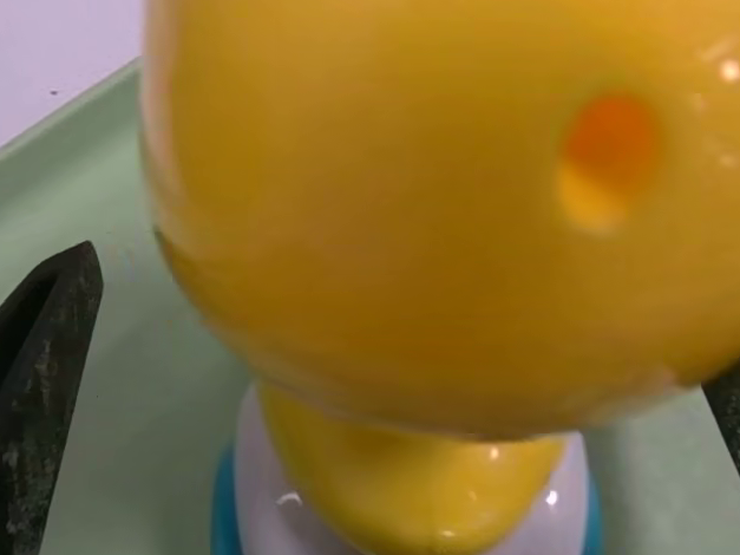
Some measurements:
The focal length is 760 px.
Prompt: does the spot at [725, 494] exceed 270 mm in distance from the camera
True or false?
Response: false

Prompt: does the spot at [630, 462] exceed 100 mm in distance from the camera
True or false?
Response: true

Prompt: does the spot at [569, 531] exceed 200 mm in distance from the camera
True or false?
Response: false

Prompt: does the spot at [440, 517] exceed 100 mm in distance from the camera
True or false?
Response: false

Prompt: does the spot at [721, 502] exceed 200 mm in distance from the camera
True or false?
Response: false

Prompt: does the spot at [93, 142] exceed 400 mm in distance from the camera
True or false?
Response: false

